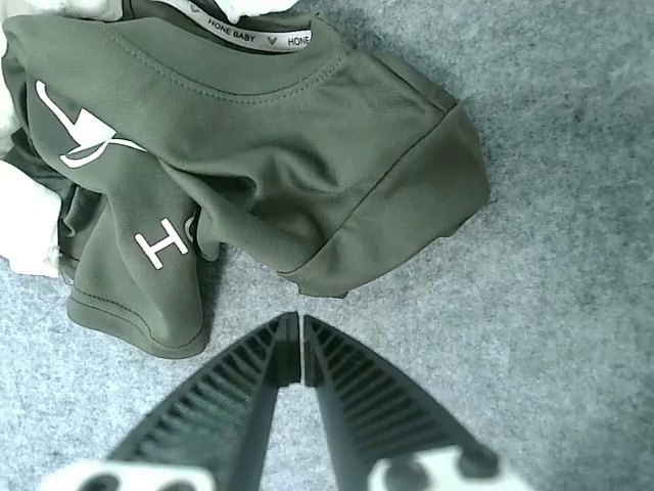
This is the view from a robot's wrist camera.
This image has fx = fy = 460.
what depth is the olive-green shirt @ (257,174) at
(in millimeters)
It's about 200 millimeters away.
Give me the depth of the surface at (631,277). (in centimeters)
21.6 centimeters, roughly.
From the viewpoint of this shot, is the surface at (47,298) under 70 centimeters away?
Yes.
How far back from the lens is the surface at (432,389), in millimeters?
240 millimeters from the camera.
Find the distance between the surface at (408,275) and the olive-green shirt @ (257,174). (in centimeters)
They're about 9.4 centimeters apart.
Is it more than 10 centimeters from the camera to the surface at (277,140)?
Yes.
